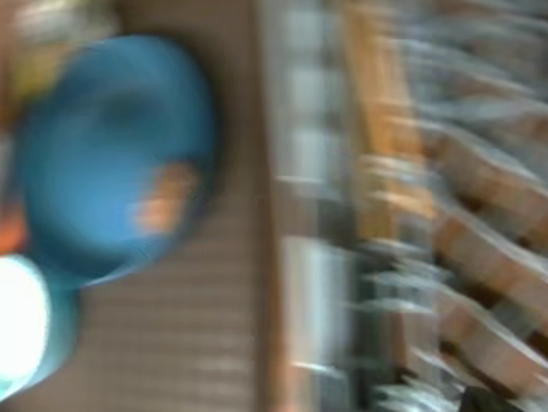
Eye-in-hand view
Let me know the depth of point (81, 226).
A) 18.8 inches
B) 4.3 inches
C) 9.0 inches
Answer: A)
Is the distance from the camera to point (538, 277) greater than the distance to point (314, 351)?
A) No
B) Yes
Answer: B)
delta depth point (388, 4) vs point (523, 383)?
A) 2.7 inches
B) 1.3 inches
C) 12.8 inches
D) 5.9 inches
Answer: A)
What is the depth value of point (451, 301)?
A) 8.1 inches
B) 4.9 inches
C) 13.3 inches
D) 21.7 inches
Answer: C)
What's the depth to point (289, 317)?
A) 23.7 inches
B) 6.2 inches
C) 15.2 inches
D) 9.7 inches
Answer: C)
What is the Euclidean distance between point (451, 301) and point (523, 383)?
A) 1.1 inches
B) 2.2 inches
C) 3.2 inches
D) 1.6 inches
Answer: B)
